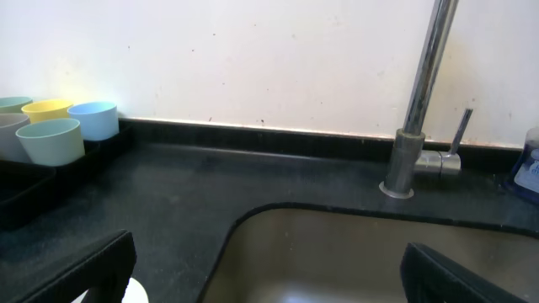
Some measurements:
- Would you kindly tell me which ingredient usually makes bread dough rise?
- Yeast
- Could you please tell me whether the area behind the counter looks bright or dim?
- Bright
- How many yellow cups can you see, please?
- There is one yellow cup.
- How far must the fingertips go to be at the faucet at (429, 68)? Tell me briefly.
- roughly 0.324m
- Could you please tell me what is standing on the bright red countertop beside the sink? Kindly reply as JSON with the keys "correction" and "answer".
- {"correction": "The countertop is black or dark grey, not bright red.", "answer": "A metal tap stands on it."}
